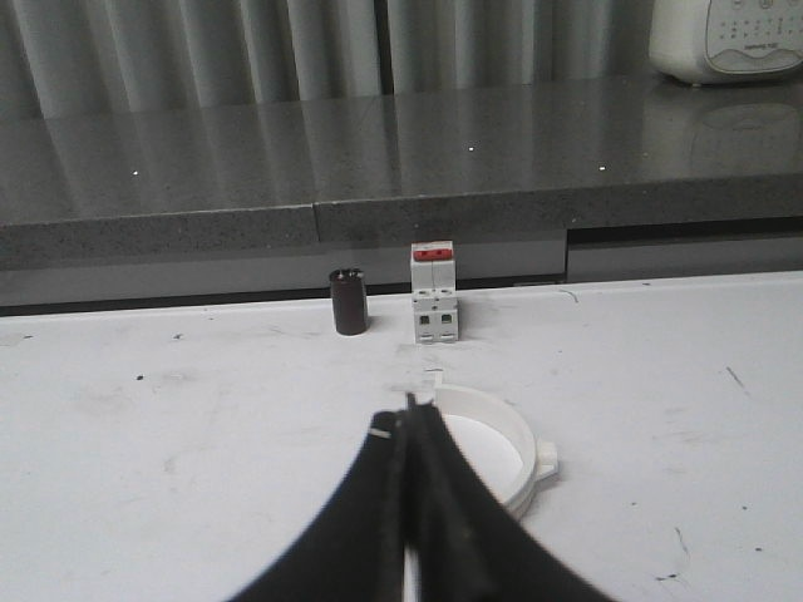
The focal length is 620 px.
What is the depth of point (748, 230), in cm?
55.8
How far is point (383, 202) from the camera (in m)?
0.552
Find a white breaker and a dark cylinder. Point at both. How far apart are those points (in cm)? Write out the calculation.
White breaker: pixel (430, 257), depth ~ 48.9 cm
Dark cylinder: pixel (346, 282), depth ~ 50.6 cm
Gap across the image ~ 7.1 cm
Depth gap = 50.6 - 48.9 = 1.7 cm
Total distance = sqrt(gap across the image**2 + depth gap**2) = sqrt(7.1**2 + 1.7**2) = 7.3 cm
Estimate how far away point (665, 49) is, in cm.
92.0
